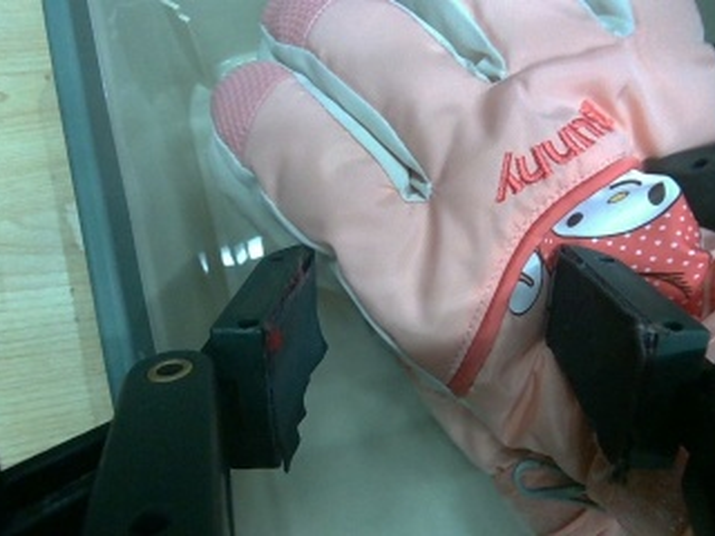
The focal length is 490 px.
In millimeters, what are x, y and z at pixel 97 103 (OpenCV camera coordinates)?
(-51, -32, 99)

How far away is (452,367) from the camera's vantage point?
9.5cm

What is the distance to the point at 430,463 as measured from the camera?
16.0cm

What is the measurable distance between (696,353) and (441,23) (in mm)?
79

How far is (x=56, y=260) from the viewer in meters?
0.177

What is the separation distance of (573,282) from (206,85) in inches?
6.31

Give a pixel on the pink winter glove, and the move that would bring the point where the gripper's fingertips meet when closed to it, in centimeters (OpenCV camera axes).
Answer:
[454,182], offset (0.2, -2.4, -1.9)

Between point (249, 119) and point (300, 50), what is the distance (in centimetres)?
1.7

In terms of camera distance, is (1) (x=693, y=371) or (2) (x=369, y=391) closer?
(1) (x=693, y=371)

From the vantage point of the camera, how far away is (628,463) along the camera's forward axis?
0.225 feet

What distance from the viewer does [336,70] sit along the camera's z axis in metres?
0.092

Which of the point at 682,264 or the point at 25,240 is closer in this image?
the point at 682,264

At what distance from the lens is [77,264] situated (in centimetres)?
17.8

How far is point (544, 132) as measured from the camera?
90mm

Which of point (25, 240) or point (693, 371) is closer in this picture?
point (693, 371)

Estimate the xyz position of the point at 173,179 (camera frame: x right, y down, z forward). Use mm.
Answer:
(-61, -30, 167)

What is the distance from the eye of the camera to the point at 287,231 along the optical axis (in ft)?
0.324
